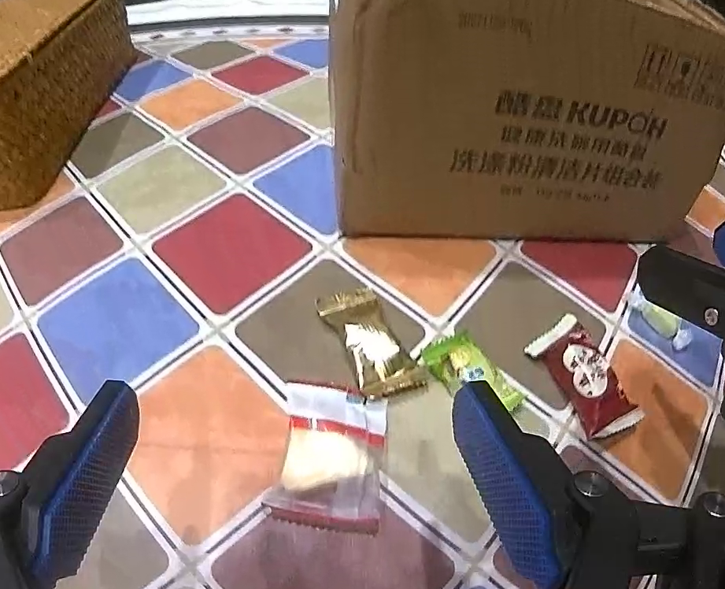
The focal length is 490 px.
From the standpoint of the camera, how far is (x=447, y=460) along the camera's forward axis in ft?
0.62

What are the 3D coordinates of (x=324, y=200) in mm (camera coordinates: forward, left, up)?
(282, 22, 55)

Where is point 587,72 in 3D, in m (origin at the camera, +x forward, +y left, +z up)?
(0.185, -0.105, 0.096)

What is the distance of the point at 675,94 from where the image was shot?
193mm

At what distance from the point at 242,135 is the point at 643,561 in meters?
0.33

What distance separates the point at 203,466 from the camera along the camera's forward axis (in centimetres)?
17.6

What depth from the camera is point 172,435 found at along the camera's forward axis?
0.18 metres

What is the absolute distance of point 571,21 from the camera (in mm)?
166

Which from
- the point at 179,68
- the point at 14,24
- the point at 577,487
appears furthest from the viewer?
the point at 179,68

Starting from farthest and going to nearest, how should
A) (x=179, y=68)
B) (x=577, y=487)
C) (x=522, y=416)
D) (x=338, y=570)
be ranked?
(x=179, y=68) → (x=522, y=416) → (x=338, y=570) → (x=577, y=487)

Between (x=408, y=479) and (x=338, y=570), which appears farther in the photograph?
(x=408, y=479)

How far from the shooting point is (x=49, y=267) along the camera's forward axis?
23.0cm

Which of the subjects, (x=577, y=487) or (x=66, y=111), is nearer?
(x=577, y=487)

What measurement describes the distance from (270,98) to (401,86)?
204 mm

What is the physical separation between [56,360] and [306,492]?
13.3cm

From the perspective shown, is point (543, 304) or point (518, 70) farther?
point (543, 304)

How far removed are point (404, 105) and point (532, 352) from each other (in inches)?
4.99

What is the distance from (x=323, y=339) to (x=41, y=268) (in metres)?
0.16

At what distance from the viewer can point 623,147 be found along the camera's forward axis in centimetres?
21.9

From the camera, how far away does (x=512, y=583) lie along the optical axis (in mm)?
157

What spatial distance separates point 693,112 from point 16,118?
38.7cm

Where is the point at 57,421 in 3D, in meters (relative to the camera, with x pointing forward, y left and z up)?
(0.176, 0.131, -0.059)

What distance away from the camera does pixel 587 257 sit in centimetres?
27.2
